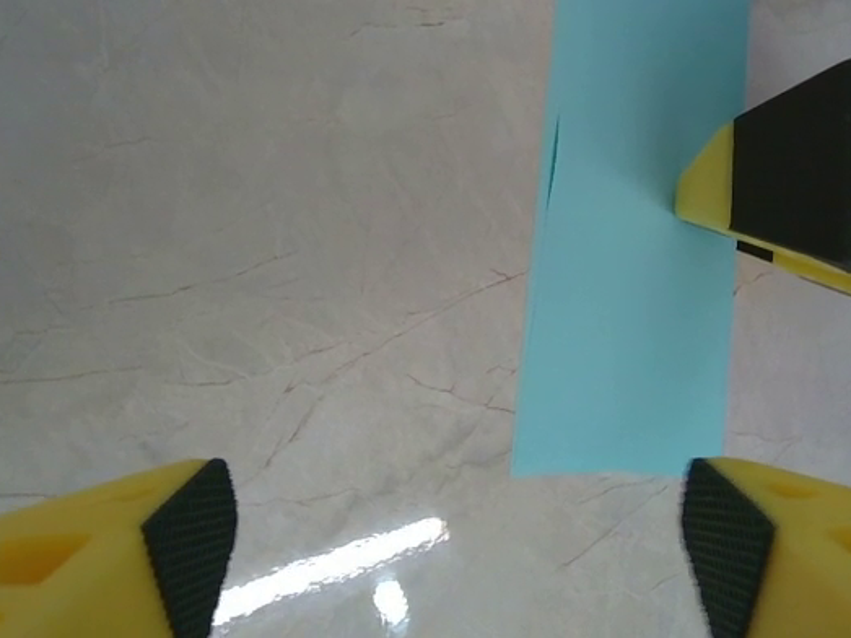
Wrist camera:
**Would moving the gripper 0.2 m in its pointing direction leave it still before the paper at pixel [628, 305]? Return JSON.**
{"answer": false}

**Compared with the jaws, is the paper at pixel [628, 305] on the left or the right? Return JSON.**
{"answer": "right"}

